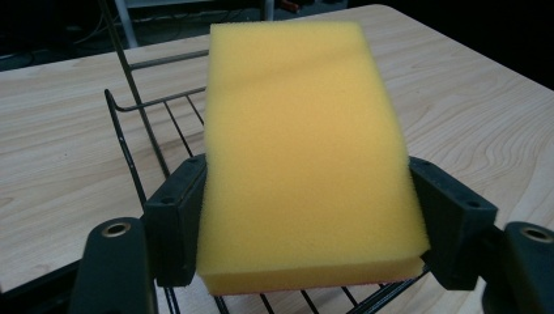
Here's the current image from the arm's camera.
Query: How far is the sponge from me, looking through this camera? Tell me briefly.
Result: Somewhere near 8 cm.
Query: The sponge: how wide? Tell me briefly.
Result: It measures about 6 cm.
